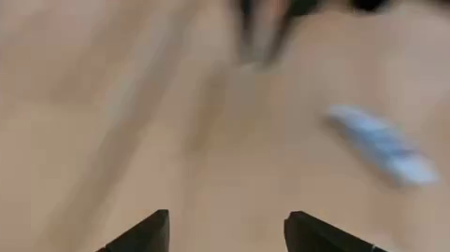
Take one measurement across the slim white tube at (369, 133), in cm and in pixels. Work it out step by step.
Real span ≈ 10.9 cm
Endpoints: (339, 106), (425, 183)
Span in pixels = √((425 - 339)² + (183 - 106)²) = 115 px
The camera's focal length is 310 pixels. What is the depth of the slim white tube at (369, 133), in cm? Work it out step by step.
Depth = focal length · real span / span in pixels = 310 · 10.9 / 115 = 29.4 cm
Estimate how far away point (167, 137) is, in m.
0.24
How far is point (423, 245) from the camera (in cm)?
24.5
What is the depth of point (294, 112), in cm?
29.5
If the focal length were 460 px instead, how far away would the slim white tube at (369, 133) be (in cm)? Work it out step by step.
Depth = focal length · real span / span in pixels = 460 · 10.9 / 115 = 43.6 cm
